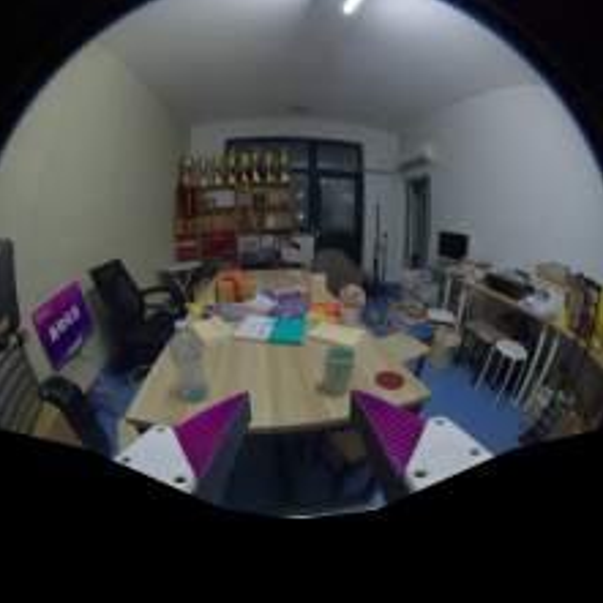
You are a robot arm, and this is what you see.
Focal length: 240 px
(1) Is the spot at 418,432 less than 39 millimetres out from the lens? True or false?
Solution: False.
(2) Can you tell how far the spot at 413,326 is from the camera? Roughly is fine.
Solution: About 92 inches.
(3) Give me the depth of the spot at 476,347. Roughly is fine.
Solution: The spot at 476,347 sits about 77 inches away.
